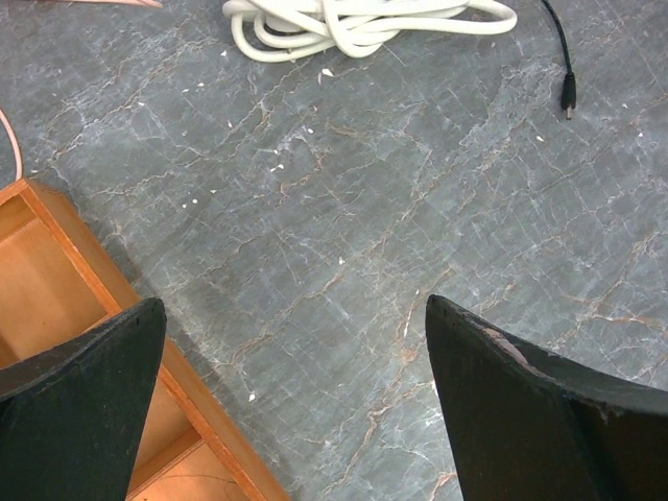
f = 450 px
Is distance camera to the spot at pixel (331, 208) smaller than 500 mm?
yes
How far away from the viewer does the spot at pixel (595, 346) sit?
333 mm
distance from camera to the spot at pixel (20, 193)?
224 mm
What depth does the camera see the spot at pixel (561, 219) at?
333 mm
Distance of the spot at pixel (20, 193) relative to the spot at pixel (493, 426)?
245 mm
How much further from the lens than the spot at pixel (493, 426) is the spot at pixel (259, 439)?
187 mm
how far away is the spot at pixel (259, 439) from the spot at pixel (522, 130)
279 mm
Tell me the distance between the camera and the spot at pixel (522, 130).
331 mm
